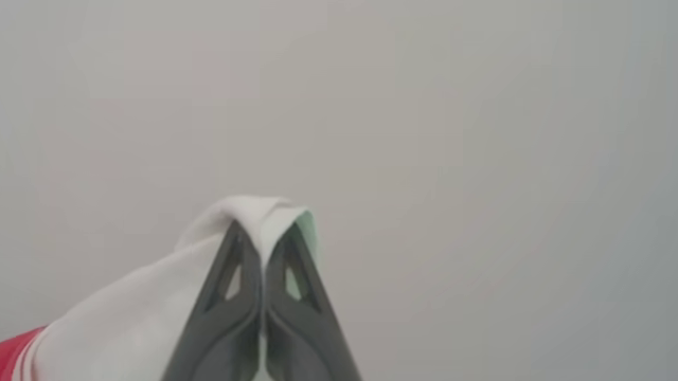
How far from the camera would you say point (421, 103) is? 44.4 cm.
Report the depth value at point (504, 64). 42.2 cm.
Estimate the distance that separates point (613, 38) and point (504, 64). 7.4 cm.
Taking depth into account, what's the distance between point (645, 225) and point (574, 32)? 16.1 cm.
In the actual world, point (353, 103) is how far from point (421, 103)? 5.5 cm.
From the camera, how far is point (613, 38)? 40.2 cm.
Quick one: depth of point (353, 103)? 44.6 cm.
